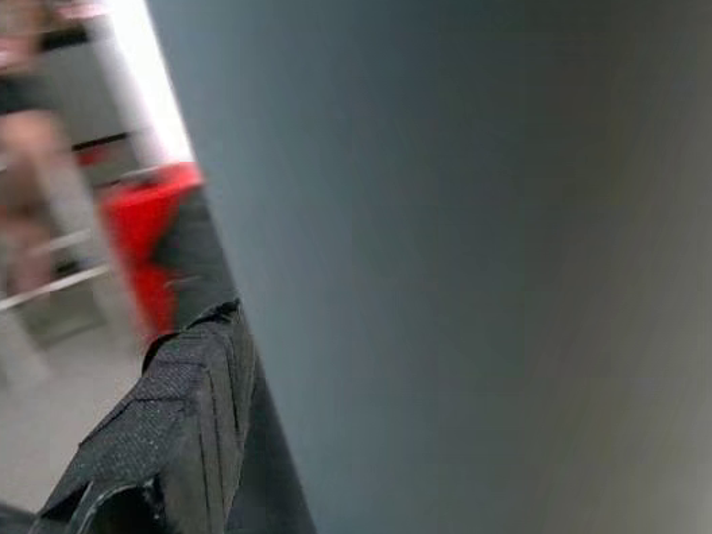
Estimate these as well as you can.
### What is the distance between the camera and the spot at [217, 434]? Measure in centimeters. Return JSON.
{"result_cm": 7.5}

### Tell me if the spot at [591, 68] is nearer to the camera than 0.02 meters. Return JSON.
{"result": false}

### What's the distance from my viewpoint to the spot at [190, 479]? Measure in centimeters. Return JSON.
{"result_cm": 6.6}

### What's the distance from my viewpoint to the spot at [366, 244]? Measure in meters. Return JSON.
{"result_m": 0.048}

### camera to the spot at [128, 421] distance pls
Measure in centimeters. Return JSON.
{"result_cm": 6.7}

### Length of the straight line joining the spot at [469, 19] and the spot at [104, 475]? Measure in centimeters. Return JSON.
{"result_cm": 5.9}

